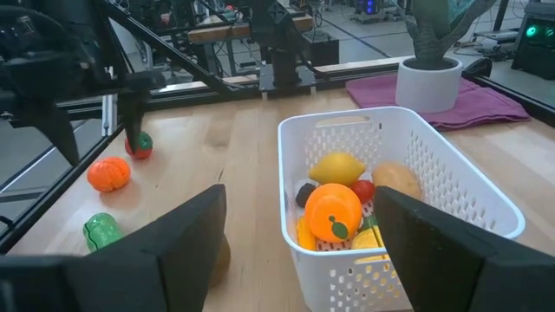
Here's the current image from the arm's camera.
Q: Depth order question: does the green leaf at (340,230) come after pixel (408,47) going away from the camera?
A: No.
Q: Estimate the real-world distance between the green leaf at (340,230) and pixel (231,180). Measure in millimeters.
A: 177 millimeters.
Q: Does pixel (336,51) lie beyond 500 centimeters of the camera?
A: No.
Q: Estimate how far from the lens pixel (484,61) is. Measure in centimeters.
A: 56.1 centimeters.
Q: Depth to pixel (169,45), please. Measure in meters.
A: 0.577 meters.
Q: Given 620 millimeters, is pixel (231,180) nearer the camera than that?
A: Yes.
